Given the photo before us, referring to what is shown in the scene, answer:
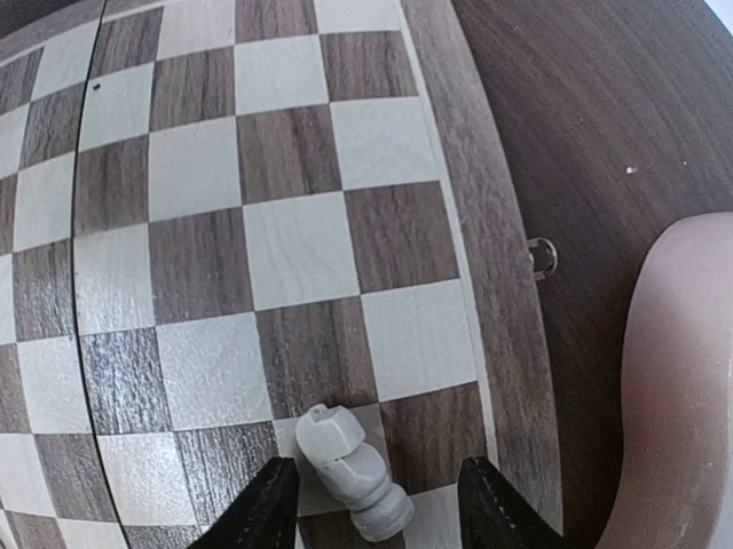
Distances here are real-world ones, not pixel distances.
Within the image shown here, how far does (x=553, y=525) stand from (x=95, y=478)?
15.2 cm

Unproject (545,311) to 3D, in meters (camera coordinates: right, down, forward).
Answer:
(0.067, 0.016, 0.140)

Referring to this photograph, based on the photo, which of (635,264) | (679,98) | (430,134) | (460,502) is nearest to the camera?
(460,502)

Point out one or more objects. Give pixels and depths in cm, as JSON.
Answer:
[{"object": "board", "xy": [477, 263], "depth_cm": 11.3}]

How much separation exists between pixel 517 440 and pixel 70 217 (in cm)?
15.8

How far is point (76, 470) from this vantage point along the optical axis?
0.09 meters

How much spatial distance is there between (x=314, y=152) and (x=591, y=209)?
120mm

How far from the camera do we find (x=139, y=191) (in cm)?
10.3

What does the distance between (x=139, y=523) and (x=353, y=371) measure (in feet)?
0.28

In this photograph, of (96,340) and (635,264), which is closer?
(96,340)

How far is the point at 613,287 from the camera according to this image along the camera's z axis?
5.75 inches

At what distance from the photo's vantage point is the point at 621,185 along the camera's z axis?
0.508ft

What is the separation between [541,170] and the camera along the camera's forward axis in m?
0.15

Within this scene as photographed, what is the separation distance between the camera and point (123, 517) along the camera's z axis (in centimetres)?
8.7

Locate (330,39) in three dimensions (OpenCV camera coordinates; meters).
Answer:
(-0.014, -0.081, 0.119)

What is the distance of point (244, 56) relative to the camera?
0.11 meters

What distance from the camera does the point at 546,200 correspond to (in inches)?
5.80

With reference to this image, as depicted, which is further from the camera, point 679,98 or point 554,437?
point 679,98
